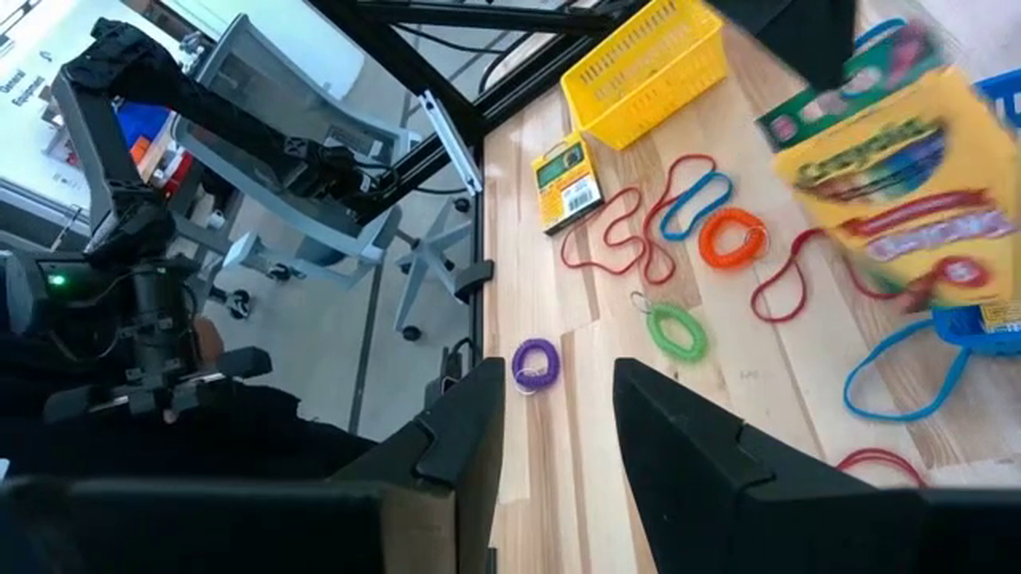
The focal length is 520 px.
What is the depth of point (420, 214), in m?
2.22
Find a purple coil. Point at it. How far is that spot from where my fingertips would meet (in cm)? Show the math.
Where the fingertips would meet: at (561, 378), depth: about 10.9 cm
Purple coil: at (533, 381), depth: about 47.1 cm
Ahead = object depth - fingertip depth = 47.1 - 10.9 = 36.2 cm
Right of the fingertips: about 1.0 cm
Down from the fingertips: about 6.5 cm
Total distance = sqrt(ahead^2 + right^2 + down^2) = sqrt(36.2^2 + 1.0^2 + 6.5^2) = 36.8 cm
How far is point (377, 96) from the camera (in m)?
3.64
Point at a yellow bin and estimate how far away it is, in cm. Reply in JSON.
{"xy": [678, 72], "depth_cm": 47.0}
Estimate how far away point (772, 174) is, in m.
0.41
